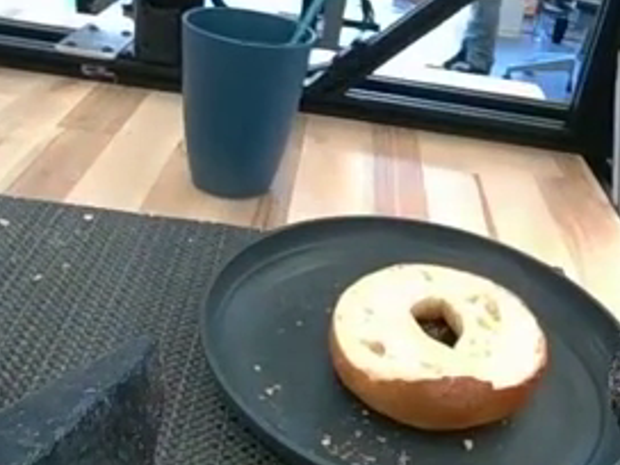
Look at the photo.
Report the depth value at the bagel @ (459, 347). 31.6 centimetres
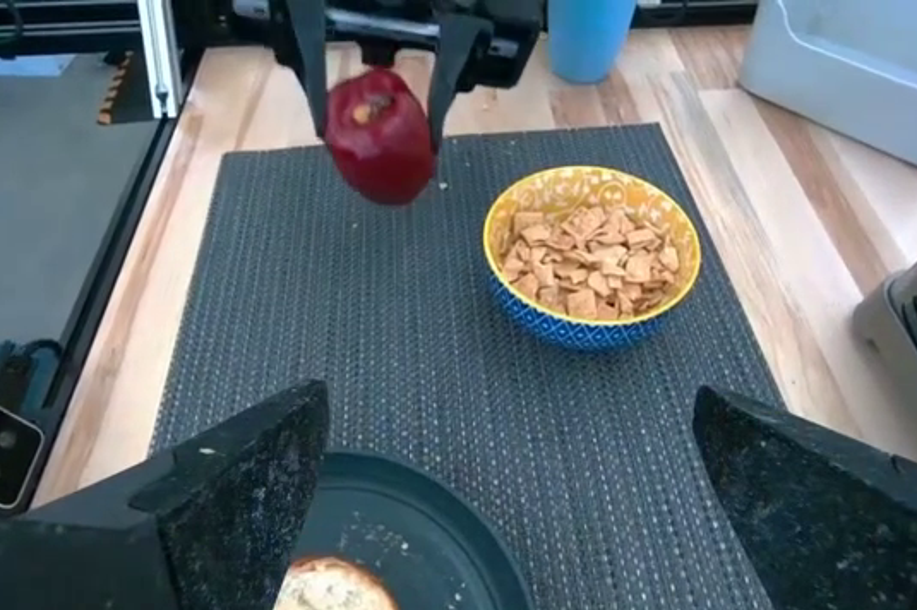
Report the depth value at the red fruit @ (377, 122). 29.8 centimetres
